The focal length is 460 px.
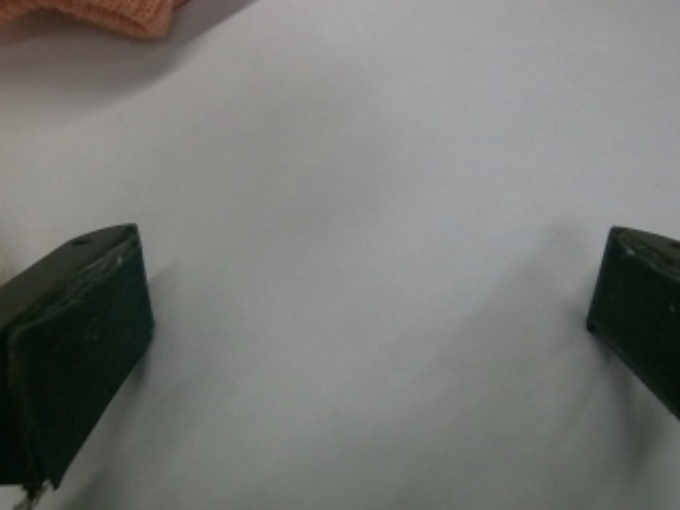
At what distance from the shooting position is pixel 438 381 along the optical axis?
9.4 centimetres

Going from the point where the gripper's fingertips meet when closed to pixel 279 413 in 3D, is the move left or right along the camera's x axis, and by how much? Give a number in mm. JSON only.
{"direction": "left", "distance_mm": 22}

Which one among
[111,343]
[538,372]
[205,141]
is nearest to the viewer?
[111,343]

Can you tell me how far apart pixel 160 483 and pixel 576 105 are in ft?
0.438

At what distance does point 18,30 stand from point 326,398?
13.2cm

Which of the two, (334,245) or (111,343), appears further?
(334,245)

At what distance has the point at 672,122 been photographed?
0.123 m

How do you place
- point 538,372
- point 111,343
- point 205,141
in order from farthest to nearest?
point 205,141 → point 538,372 → point 111,343

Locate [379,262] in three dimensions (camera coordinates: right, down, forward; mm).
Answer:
(9, 2, 104)

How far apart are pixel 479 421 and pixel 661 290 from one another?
41 mm

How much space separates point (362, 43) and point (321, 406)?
0.324ft

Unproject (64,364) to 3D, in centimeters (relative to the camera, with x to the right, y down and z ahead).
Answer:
(-3.7, 1.5, 6.2)

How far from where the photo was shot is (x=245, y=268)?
10.2 centimetres

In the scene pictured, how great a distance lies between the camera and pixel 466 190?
4.43 inches

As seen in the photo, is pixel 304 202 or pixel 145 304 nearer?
pixel 145 304

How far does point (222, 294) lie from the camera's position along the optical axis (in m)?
0.100

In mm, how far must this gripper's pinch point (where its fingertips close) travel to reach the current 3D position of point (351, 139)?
38

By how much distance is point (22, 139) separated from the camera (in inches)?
4.50

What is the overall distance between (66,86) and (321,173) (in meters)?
0.073

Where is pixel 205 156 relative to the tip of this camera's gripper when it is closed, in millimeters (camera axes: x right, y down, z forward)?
(-43, -32, 0)

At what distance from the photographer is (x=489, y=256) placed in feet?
0.346

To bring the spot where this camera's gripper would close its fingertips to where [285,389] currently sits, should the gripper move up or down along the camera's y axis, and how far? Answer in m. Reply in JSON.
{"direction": "down", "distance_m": 0.019}

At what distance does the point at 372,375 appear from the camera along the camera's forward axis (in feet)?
0.309

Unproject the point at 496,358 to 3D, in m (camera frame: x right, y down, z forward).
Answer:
(0.033, 0.022, 0.096)

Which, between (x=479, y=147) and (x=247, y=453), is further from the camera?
(x=479, y=147)

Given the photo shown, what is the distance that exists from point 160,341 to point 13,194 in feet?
0.173

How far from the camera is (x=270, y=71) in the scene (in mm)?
125
